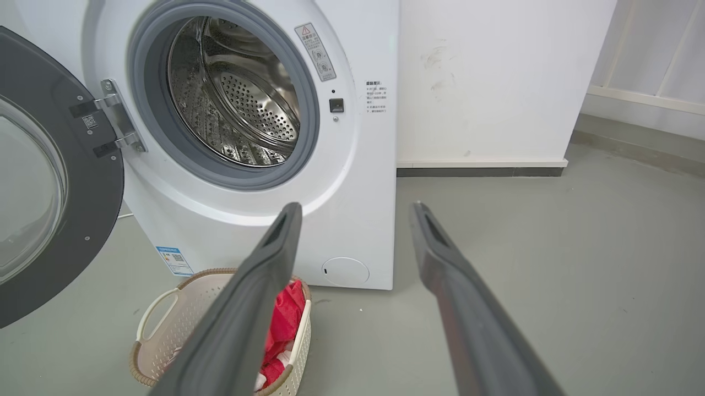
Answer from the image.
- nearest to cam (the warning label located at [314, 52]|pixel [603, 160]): The warning label located at [314, 52].
